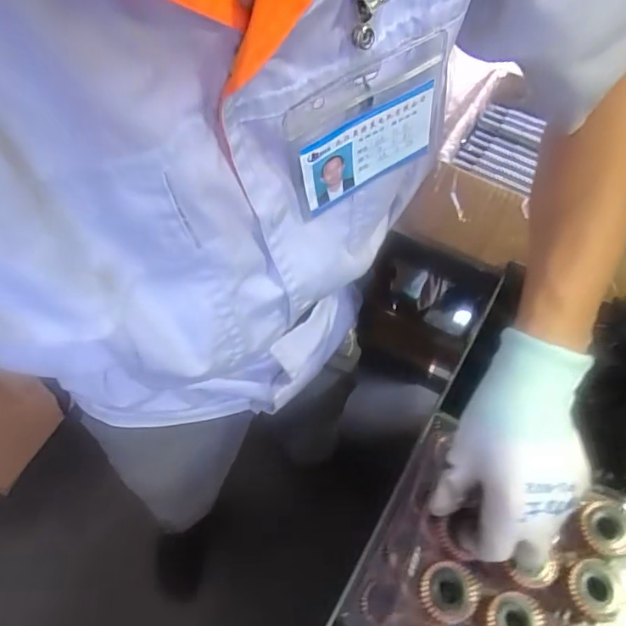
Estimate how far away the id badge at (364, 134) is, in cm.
29.4
